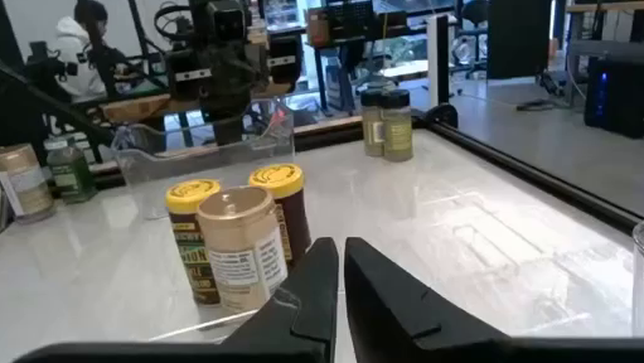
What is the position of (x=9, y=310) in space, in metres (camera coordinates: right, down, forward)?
(-0.320, 0.132, 0.404)

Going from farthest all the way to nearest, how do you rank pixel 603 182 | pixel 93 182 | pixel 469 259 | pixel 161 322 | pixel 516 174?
pixel 603 182, pixel 93 182, pixel 516 174, pixel 469 259, pixel 161 322

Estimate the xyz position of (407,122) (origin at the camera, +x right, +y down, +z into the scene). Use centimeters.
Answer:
(12.9, -8.9, 63.1)

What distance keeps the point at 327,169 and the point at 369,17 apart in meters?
3.061

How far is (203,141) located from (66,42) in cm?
169.4

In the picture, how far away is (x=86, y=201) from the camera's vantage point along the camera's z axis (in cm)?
67.1

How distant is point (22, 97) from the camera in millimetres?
647

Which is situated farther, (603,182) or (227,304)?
(603,182)

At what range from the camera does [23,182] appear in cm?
58.6

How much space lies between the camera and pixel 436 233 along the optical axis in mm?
451

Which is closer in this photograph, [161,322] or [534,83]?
[161,322]

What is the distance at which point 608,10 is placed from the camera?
2962 millimetres

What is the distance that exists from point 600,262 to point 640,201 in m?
2.105

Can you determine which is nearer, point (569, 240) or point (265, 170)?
point (265, 170)

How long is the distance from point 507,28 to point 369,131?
3.789m

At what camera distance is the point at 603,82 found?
118.91 inches

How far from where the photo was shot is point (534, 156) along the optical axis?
272.0 cm

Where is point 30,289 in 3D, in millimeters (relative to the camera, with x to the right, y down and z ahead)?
(-321, 119, 437)

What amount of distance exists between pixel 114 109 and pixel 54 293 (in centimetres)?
138.7

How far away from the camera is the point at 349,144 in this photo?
2.555 feet

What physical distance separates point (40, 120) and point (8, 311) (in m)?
0.397

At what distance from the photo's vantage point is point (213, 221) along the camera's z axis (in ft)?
0.935

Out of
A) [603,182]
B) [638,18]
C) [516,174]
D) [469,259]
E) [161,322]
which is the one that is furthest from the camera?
[638,18]
